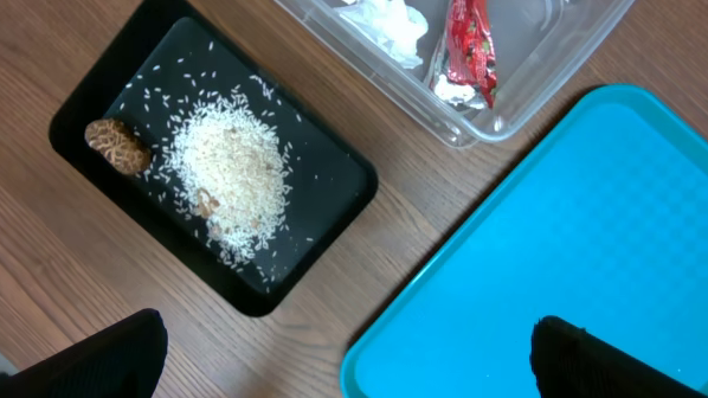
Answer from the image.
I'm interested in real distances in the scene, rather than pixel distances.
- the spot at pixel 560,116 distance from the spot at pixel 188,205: 378 mm
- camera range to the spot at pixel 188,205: 390 mm
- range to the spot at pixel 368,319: 395 mm
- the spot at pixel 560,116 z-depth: 369 mm
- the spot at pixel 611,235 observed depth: 377 mm
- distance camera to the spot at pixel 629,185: 372 mm
